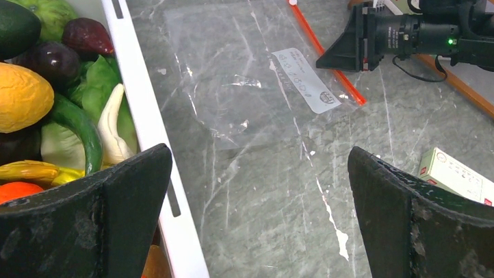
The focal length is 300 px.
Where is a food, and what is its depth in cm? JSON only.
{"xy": [16, 90], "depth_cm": 22.9}
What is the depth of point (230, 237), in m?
0.364
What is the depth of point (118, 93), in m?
0.302
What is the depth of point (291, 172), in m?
0.424
